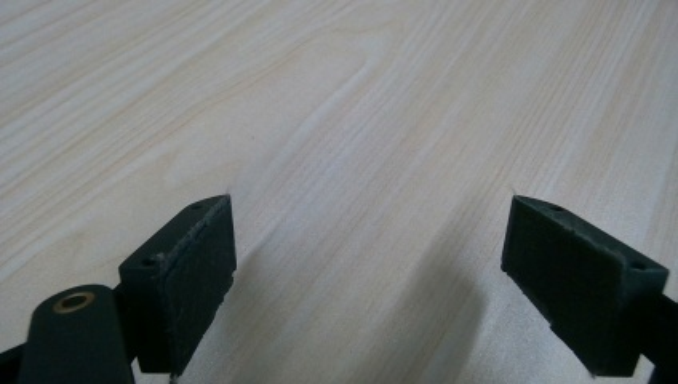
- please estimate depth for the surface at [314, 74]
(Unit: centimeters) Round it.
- About 15 centimeters
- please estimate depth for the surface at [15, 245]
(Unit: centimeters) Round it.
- About 11 centimeters
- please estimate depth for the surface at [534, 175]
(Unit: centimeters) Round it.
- About 13 centimeters
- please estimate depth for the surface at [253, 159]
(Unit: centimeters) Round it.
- About 13 centimeters
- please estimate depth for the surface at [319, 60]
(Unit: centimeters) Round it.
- About 15 centimeters
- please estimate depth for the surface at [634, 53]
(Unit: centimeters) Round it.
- About 16 centimeters
